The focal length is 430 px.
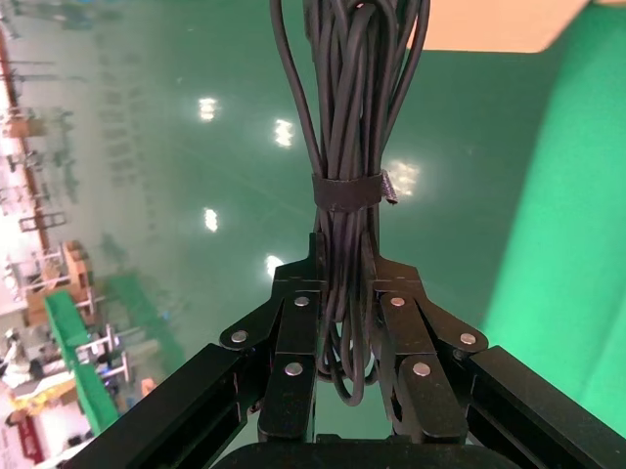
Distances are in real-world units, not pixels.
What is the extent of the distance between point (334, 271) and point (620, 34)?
35.2 cm

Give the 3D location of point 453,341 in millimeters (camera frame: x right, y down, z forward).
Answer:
(35, 27, 106)

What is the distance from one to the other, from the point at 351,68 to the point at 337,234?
0.054 metres

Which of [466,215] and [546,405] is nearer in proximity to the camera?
[546,405]

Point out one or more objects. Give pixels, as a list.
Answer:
- data cable [350,166]

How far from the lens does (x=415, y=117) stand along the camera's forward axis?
0.501 m

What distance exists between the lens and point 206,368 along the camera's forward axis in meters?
0.097

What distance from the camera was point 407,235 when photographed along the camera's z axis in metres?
0.551

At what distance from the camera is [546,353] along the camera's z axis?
447 millimetres

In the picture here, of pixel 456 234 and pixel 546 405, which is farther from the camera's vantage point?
pixel 456 234

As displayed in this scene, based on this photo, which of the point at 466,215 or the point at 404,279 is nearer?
the point at 404,279

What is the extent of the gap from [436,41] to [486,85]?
75mm

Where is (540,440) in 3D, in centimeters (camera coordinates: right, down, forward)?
(4.5, 4.1, 8.3)

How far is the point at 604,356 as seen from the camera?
0.404 meters

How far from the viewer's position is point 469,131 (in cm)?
45.5

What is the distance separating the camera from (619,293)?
383mm

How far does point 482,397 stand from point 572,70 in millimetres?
379

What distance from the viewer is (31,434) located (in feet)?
16.953
